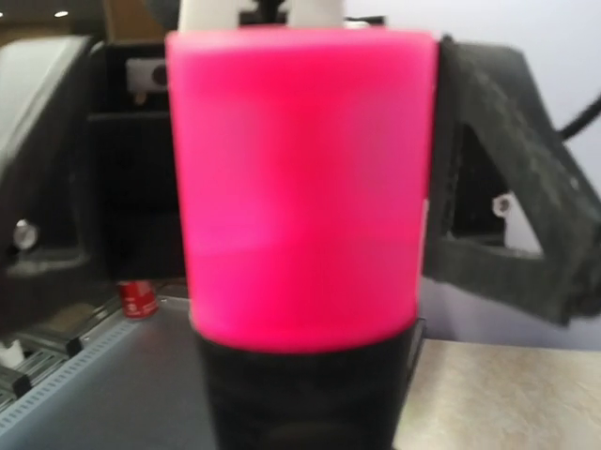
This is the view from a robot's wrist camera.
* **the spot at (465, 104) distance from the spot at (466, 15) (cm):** 55
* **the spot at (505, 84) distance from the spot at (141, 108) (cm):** 10
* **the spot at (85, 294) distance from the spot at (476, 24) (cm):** 59
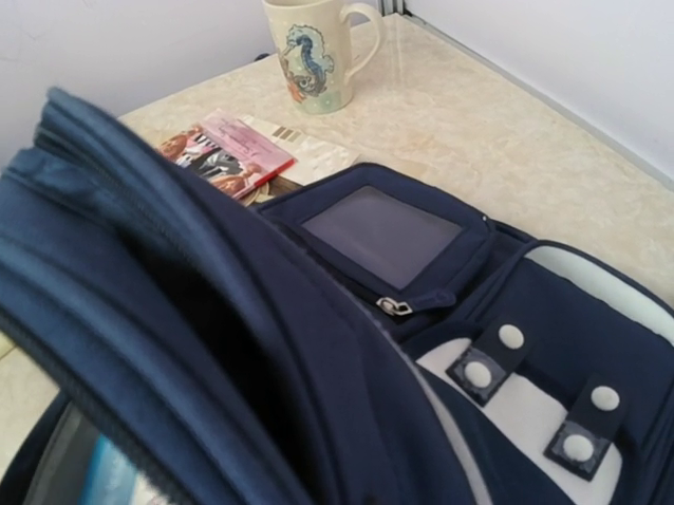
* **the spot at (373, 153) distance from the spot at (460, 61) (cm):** 22
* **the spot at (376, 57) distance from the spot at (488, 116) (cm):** 20
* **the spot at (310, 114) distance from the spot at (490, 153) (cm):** 22
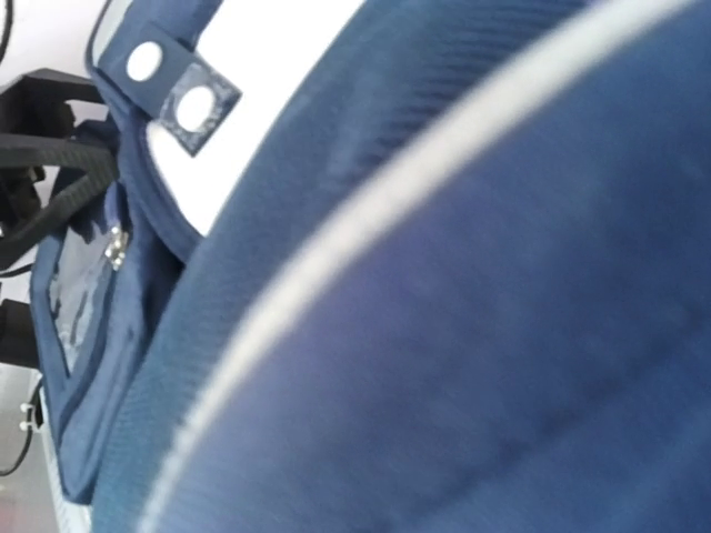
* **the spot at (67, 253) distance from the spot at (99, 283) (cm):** 7
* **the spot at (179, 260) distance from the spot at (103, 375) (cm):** 5
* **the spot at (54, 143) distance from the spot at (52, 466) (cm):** 36
